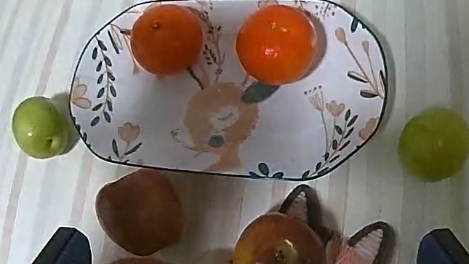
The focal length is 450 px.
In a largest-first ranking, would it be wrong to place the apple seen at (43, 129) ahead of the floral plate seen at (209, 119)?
yes
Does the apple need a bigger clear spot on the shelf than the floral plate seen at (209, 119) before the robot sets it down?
no
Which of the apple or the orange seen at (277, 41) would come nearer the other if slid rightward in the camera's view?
the apple
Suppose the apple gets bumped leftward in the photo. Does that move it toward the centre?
no
